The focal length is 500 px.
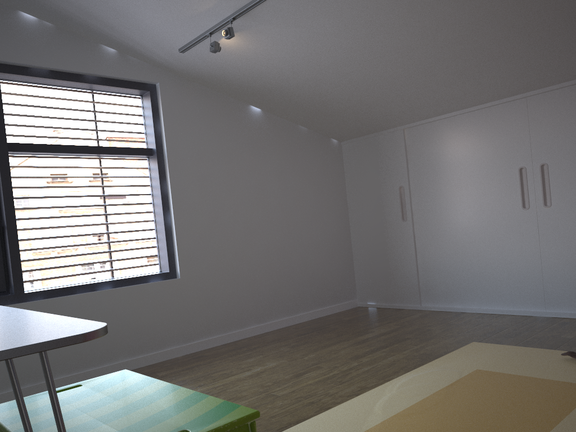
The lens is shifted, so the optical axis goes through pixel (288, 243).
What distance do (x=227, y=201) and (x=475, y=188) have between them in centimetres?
213

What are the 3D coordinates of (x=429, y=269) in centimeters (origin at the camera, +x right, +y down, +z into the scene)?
(133, 25, 468)

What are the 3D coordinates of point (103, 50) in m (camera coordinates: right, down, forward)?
(-1.33, -1.39, 3.58)

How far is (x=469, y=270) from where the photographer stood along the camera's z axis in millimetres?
4388

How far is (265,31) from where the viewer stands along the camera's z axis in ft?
10.7

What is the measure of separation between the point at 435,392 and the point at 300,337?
1.75 m

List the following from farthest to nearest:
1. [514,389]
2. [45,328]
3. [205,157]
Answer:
1. [205,157]
2. [514,389]
3. [45,328]

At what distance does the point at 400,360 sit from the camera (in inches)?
123

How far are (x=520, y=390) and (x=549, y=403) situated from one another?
0.62ft

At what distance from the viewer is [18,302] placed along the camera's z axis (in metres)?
3.17

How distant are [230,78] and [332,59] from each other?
2.88 feet

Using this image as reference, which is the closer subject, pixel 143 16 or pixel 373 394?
pixel 373 394

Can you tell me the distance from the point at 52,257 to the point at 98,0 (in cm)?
170

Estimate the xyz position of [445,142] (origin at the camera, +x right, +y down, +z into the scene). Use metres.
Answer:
(1.40, -0.90, 4.44)

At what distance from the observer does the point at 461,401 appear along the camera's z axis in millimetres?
2319

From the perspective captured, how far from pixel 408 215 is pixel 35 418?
12.8 feet

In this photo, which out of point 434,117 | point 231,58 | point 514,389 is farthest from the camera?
point 434,117

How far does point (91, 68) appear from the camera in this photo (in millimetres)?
3517

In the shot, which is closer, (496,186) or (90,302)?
(90,302)

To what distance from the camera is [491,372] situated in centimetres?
269

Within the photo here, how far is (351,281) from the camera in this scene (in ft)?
17.4

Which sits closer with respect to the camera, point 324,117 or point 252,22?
point 252,22

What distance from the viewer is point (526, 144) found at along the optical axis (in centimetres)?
394
